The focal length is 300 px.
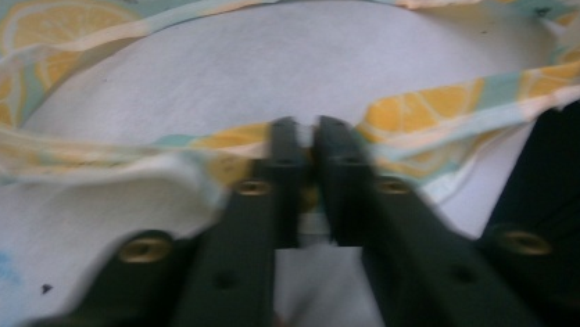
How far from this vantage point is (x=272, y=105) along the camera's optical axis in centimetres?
12.0

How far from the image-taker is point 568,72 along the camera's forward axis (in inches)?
4.30

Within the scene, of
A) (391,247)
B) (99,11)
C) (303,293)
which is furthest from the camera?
(99,11)

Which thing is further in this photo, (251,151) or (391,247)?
(251,151)

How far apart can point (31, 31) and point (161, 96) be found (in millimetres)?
52

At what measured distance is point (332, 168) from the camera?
7.8cm

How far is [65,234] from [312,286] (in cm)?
8.0

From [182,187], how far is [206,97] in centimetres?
4.3

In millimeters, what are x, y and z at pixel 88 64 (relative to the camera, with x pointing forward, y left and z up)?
(129, 87, 43)

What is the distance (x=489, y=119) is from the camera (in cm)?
10.3

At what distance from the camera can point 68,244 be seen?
0.094m

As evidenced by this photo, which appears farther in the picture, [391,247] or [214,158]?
[214,158]

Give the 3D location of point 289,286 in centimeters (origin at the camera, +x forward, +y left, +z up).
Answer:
(9.0, 0.0, -3.7)

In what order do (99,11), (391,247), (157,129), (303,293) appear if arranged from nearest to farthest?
(391,247)
(303,293)
(157,129)
(99,11)

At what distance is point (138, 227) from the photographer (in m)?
0.090

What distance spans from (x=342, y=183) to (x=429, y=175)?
0.039 meters

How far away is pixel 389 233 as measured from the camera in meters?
0.063

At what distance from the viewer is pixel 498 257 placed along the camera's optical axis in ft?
0.189

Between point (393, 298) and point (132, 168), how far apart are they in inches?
3.12

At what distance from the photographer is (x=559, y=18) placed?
144 mm

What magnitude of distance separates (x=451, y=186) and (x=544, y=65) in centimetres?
8.2

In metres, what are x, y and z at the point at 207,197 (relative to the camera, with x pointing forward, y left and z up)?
(0.092, 0.025, -0.010)
